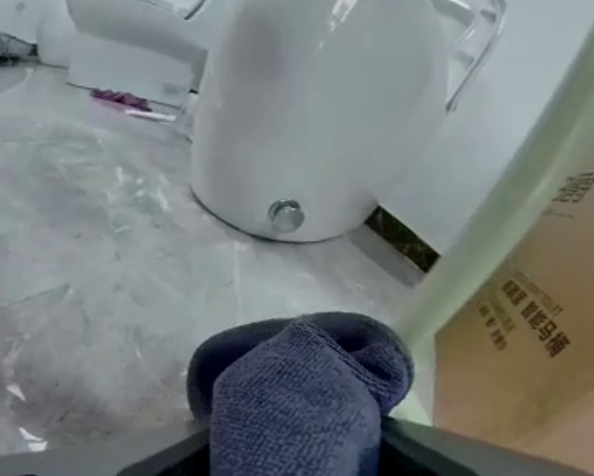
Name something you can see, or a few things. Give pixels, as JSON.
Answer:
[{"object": "cloth", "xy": [304, 410]}, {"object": "handle", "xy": [550, 146]}]

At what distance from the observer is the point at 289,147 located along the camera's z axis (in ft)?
1.14

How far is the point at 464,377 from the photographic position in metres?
0.28

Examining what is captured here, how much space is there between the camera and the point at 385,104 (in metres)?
0.35

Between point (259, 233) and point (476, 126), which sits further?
point (476, 126)

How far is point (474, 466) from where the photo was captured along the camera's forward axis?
0.04 metres

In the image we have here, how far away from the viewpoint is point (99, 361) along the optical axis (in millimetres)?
143

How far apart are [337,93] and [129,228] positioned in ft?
1.02

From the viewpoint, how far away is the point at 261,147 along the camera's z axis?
345mm

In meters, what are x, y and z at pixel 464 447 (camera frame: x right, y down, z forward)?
(0.054, 0.063, 0.052)

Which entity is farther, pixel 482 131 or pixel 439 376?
pixel 482 131

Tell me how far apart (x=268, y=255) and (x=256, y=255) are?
0.078 ft

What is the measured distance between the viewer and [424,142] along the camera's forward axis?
0.55m

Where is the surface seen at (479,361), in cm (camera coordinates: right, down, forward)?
(26.5, 16.5, 27.9)

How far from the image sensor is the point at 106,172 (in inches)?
14.22

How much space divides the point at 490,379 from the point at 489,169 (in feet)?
2.65

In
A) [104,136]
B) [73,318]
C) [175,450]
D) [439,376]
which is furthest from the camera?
[104,136]

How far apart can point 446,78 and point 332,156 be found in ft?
0.92
